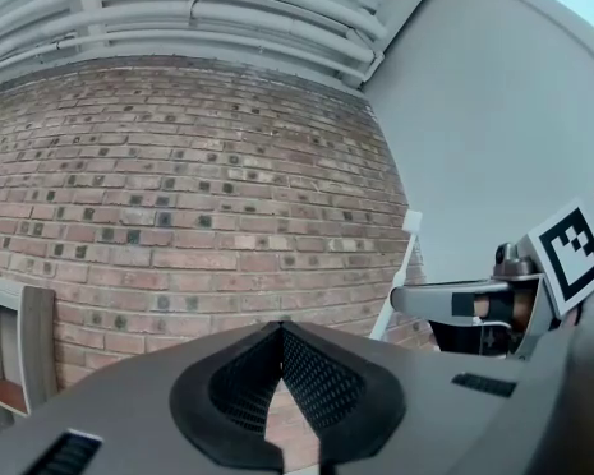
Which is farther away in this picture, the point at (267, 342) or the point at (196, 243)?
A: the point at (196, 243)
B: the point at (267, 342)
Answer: A
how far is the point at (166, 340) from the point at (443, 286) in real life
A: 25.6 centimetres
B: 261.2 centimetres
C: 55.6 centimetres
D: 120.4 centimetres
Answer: C
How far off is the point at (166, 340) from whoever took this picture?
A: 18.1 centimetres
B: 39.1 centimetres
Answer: B
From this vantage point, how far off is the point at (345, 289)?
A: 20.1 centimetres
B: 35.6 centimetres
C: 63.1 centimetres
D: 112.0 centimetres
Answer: C
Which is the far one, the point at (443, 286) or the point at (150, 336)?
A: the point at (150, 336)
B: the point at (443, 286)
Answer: A
